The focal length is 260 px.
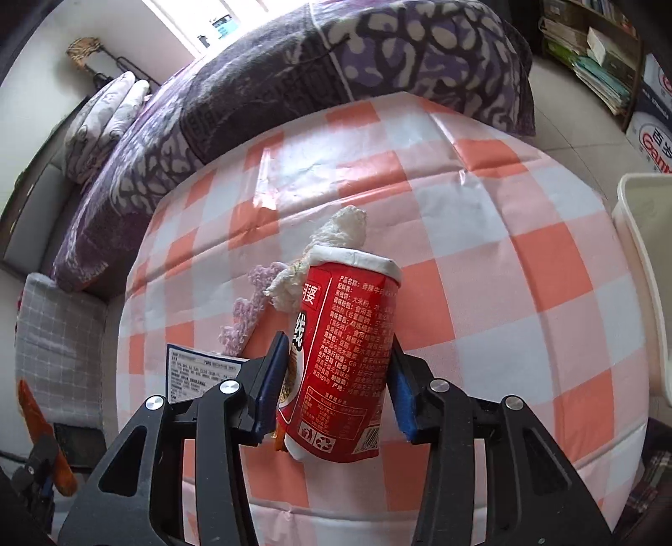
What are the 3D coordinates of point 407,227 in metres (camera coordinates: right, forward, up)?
(0.051, 0.178, 0.033)

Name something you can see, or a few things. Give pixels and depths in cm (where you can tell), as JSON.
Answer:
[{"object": "white bin", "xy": [647, 269]}, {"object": "lilac knitted scrap", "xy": [248, 311], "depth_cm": 19.1}, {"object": "red noodle cup", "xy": [345, 357], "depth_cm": 8.7}, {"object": "crumpled white tissue", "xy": [336, 235]}, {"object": "blue-edged printed carton", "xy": [202, 370], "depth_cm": 17.1}]

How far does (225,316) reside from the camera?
0.213 m

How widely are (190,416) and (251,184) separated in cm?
24.6

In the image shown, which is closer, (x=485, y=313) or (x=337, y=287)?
(x=337, y=287)

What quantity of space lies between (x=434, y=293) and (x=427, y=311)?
0.042ft

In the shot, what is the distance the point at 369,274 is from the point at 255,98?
341mm

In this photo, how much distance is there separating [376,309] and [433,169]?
15.4 cm

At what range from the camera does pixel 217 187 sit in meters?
0.291

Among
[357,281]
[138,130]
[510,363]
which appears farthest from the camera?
[138,130]

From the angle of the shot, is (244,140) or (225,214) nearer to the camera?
(225,214)

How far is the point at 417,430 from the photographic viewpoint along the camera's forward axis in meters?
0.064

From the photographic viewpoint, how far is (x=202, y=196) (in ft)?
0.984

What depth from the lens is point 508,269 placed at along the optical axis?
0.464ft

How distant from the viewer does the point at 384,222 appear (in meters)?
0.184

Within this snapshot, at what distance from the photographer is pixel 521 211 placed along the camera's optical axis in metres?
0.150

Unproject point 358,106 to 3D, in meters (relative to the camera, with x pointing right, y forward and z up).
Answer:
(0.027, 0.262, 0.199)

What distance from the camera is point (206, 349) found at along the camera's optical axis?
8.30 inches
